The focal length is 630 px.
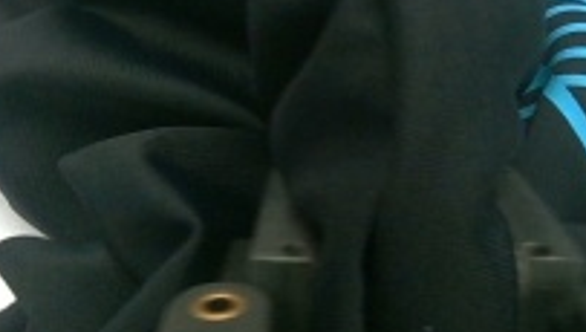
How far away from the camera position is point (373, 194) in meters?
0.076

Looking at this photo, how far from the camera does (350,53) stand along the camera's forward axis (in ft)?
0.249

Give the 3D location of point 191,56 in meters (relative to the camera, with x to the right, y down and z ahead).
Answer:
(-0.017, -0.019, 0.111)

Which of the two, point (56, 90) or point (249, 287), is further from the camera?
point (56, 90)

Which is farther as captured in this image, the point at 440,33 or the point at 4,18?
the point at 4,18

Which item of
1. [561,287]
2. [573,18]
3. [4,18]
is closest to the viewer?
[561,287]

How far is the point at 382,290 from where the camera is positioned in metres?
0.074

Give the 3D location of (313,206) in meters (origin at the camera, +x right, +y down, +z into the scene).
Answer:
(0.003, 0.005, 0.082)

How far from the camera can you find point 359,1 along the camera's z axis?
0.245 feet

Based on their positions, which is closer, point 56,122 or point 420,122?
point 420,122

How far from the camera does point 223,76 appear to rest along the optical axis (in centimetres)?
11.0

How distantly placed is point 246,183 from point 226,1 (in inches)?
1.22

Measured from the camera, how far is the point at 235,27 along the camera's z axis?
0.357 feet

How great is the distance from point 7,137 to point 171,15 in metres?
0.038

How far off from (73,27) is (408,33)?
6.9 cm

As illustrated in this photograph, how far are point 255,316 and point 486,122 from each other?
0.120 ft

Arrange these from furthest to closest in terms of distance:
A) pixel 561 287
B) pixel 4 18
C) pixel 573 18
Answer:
pixel 4 18 → pixel 573 18 → pixel 561 287

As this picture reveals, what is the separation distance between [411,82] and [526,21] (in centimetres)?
1.9

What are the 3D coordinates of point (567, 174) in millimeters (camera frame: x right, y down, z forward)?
(40, 1, 89)

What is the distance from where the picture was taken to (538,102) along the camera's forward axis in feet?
0.301

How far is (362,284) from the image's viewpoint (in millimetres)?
75

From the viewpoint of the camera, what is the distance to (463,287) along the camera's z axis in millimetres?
72

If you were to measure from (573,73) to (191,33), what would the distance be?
0.211 feet
